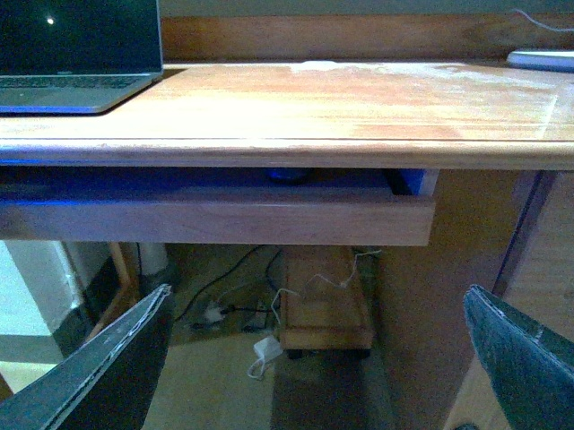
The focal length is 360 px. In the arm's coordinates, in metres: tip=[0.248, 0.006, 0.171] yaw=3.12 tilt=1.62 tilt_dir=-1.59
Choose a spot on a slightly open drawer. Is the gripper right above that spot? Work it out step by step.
Slightly open drawer: pixel (215, 222)
Where the gripper would land: (314, 379)
Error right in the image ≈ -0.083 m
Error up in the image ≈ 0.233 m
Image right, in the arm's axes = (cos(yaw), sin(yaw)) = (cos(3.12), sin(3.12)) = (-1.000, 0.022)
Image up, in the arm's axes = (-sin(yaw), cos(yaw)) = (-0.022, -1.000)
Move = error right * image right + error up * image up = -0.083 * (-1.000, 0.022) + 0.233 * (-0.022, -1.000) = (0.078, -0.235) m
Target = tip + move = (0.248, 0.006) + (0.078, -0.235) = (0.326, -0.229) m
Distance to move = sqrt(0.078^2 + (-0.235)^2) = 0.248 m
Lined up (within 0.02 m)? 0.248 >= 0.02, so no
